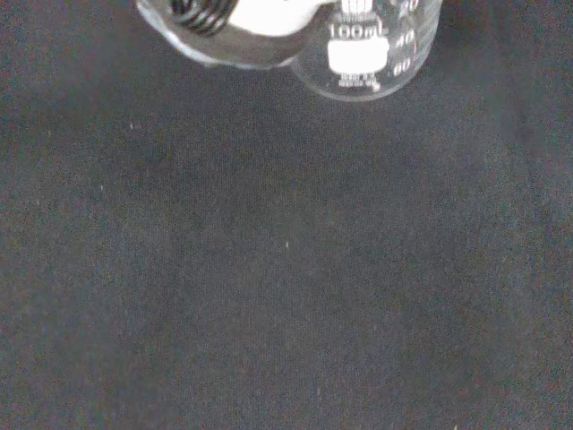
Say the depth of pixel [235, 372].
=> 0.147 metres
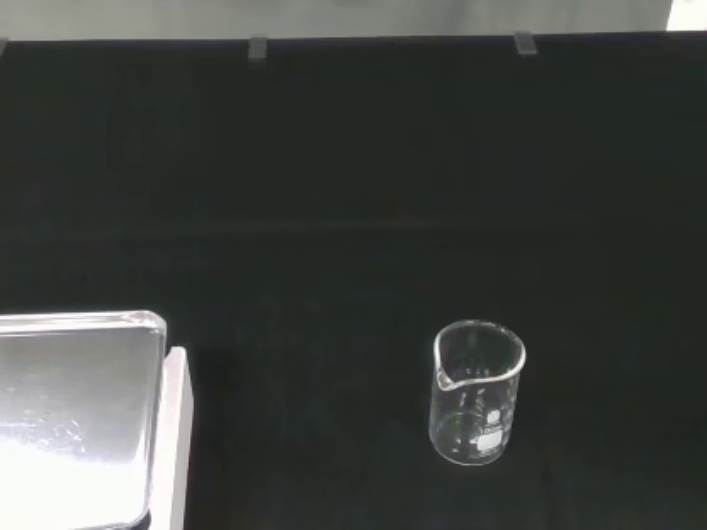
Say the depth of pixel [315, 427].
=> 0.653 metres
